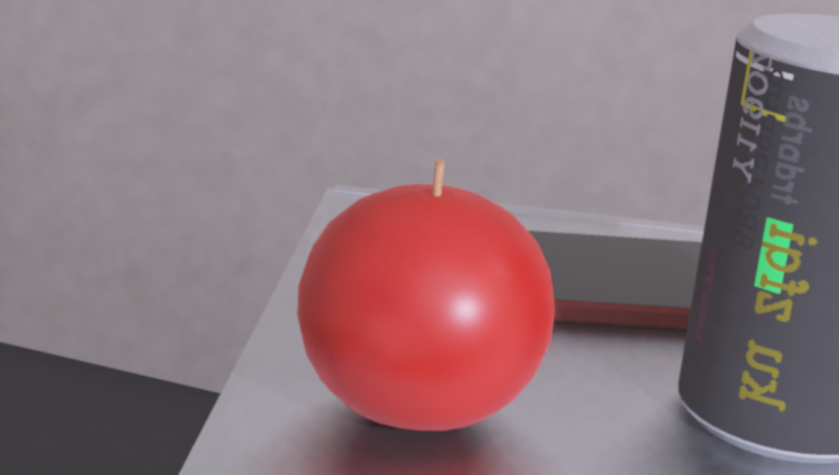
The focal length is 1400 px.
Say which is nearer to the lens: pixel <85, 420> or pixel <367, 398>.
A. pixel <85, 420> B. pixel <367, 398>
B. pixel <367, 398>
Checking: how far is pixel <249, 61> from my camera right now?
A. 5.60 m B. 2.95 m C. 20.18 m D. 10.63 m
B. 2.95 m
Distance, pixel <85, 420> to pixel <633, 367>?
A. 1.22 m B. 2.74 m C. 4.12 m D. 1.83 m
B. 2.74 m
